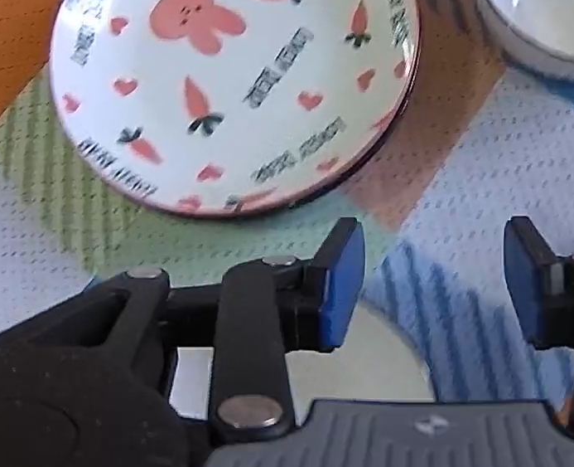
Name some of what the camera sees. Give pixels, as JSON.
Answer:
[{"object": "wider white bowl", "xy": [371, 364]}]

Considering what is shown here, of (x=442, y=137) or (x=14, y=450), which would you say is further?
(x=442, y=137)

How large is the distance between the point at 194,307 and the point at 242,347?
22mm

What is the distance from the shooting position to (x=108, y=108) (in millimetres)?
317

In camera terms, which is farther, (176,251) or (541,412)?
(176,251)

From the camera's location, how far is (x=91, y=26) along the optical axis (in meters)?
0.323

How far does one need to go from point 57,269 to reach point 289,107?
158 millimetres

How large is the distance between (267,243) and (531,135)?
6.20 inches

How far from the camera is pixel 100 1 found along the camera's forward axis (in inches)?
12.81

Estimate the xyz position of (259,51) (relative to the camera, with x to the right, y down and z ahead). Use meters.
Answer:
(-0.016, -0.097, 0.323)

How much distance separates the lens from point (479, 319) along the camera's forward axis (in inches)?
11.90

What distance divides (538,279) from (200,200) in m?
0.202

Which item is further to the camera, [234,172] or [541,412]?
[234,172]

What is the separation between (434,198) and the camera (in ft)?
1.052

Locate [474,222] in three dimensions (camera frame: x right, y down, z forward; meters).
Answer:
(0.097, -0.004, 0.315)

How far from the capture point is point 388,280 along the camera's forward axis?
312 millimetres

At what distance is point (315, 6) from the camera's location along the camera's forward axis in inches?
12.82

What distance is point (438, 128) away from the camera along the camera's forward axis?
1.083 ft
